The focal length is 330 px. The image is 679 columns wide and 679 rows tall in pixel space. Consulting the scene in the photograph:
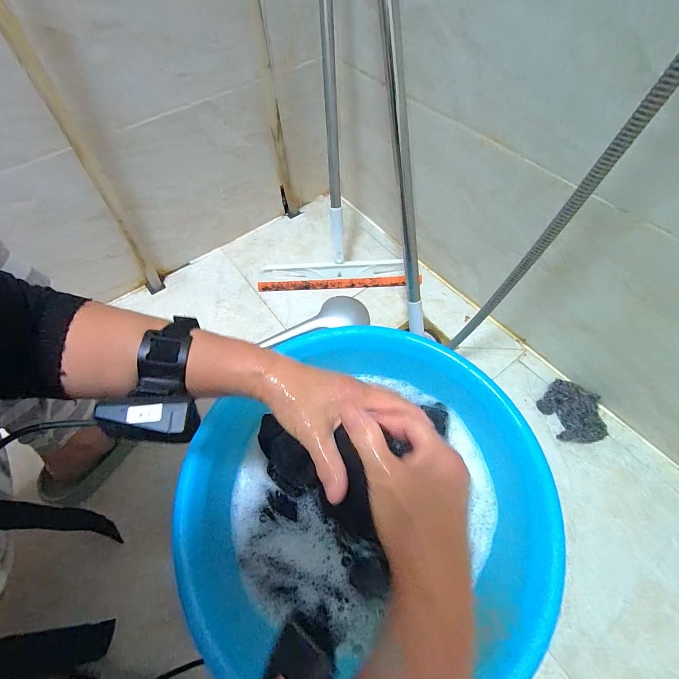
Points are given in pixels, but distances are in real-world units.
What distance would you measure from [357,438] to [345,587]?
285 mm

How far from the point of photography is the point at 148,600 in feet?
1.425

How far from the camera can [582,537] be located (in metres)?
0.452

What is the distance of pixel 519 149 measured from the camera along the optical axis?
0.422 metres

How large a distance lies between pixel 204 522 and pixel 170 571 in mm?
166

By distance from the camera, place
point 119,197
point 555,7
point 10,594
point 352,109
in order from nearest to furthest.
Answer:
1. point 555,7
2. point 10,594
3. point 119,197
4. point 352,109

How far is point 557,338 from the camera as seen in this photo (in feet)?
1.797

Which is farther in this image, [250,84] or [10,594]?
[250,84]

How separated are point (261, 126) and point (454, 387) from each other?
60.0cm

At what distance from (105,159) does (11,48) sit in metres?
0.147

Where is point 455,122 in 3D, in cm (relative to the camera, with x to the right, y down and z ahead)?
(16.5, -31.0, 46.7)

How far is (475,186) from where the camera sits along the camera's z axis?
1.640 ft

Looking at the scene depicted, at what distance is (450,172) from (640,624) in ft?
2.143

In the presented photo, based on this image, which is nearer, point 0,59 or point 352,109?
point 0,59

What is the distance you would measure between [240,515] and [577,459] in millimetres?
506

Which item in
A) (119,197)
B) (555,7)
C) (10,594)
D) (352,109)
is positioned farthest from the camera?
(352,109)

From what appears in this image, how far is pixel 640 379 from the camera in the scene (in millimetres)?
483

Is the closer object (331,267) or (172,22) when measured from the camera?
(172,22)

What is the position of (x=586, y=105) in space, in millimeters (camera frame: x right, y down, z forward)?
(263, -249, 349)

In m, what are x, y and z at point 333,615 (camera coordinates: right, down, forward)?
(-0.007, 0.313, 0.371)

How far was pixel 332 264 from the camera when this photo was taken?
659mm

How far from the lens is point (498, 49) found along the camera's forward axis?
1.277 feet

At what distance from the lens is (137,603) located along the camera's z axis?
43.1cm
